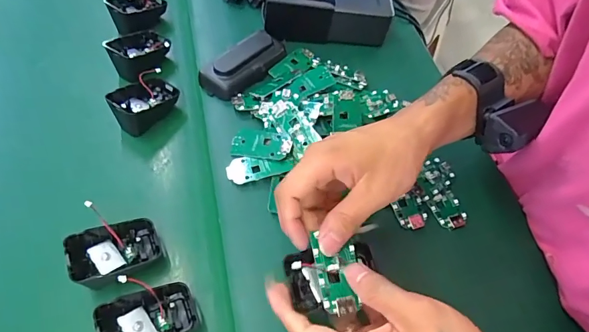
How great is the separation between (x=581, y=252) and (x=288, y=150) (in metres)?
0.256

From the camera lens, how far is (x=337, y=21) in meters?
0.489

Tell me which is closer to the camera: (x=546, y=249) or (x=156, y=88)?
(x=546, y=249)

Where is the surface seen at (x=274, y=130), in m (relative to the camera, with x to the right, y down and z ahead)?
(-0.021, -0.036, 0.412)

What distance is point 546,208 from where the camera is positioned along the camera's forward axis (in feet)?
1.130

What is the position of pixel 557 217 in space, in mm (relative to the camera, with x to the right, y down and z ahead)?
(217, 43, 331)

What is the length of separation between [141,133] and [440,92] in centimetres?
30.3

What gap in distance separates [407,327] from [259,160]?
0.696ft

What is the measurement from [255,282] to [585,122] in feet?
0.921

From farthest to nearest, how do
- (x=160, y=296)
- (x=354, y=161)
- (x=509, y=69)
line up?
1. (x=509, y=69)
2. (x=160, y=296)
3. (x=354, y=161)

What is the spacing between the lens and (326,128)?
16.57 inches

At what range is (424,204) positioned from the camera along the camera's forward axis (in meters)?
0.387

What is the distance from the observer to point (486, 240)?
41.1 centimetres

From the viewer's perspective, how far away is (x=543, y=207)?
1.143 feet

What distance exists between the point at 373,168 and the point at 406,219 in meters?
0.120

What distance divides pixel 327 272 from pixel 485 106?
0.650 feet

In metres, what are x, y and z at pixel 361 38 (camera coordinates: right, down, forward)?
(0.086, -0.163, 0.513)

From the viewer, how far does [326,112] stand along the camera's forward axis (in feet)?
1.398

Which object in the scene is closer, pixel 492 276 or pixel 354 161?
pixel 354 161

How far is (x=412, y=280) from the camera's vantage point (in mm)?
415

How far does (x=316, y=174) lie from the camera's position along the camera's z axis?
284mm

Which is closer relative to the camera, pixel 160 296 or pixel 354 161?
pixel 354 161

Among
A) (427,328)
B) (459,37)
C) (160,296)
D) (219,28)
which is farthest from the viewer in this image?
(459,37)
